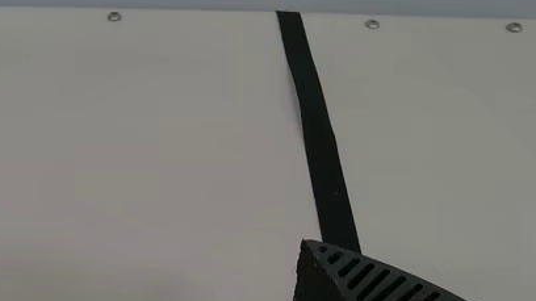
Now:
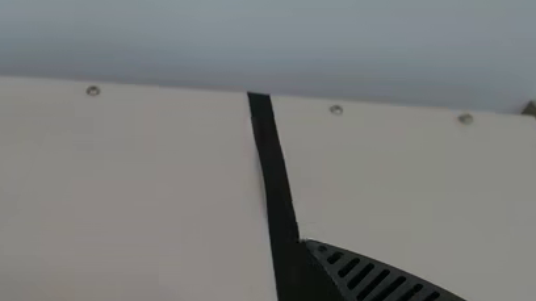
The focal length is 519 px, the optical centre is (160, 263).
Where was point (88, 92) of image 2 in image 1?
[109, 18]
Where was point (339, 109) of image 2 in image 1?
[375, 24]
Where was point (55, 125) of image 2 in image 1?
[77, 52]
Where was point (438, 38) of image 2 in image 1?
out of view
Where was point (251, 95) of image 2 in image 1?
[280, 13]
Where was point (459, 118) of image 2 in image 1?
[507, 28]
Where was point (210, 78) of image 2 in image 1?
[237, 1]
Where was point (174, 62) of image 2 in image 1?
out of view
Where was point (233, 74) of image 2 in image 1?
out of view
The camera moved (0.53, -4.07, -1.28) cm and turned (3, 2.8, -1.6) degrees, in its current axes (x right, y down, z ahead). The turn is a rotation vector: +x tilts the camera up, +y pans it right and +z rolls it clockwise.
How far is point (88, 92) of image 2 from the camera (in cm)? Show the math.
In image 1: (109, 18)
Lens distortion: small
With the camera's turn undone = (109, 18) rotated by (-3, -2.8, 1.6) degrees = (91, 48)
Shift in y = 48 - 92 = -44 px
Pixels from centre = 48 - 263 = -215 px
Depth = (focal length * move down - pixels from centre * move ahead) / shift = (519 * (-4.07) - (-215) * (-1.28)) / (-44) = (-2112.33 - 275.2) / (-44) = -2387.53 / (-44) = 54.3 cm
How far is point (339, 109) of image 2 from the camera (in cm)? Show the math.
In image 1: (375, 24)
Lens distortion: small
With the camera's turn undone = (375, 24) rotated by (-3, -2.8, 1.6) degrees = (347, 66)
Shift in y = 66 - 109 = -43 px
Pixels from centre = 66 - 263 = -197 px
Depth = (focal length * move down - pixels from centre * move ahead) / shift = (519 * (-4.07) - (-197) * (-1.28)) / (-43) = (-2112.33 - 252.16) / (-43) = -2364.49 / (-43) = 55.0 cm
